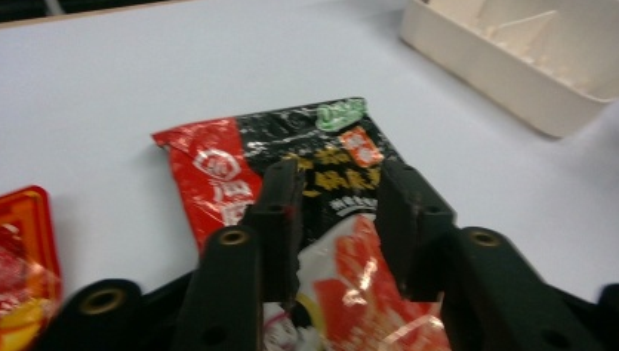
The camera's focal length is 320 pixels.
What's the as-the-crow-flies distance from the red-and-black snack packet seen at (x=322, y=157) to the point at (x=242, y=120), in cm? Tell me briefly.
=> My estimate is 5.8 cm.
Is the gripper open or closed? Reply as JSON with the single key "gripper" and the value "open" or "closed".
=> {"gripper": "open"}
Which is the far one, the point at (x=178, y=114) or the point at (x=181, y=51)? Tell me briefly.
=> The point at (x=181, y=51) is the farther one.
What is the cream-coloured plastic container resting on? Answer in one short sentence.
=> It is resting on the white table.
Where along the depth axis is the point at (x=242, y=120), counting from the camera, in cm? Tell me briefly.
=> I'd say 21.2 cm.
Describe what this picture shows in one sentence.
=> A black two-fingered gripper is in front of a shiny, colourful packet on a white table, with a red-orange item at the left edge and a cream plastic container at the upper right.
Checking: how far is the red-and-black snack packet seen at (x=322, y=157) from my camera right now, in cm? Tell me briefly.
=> 21.1 cm or so.
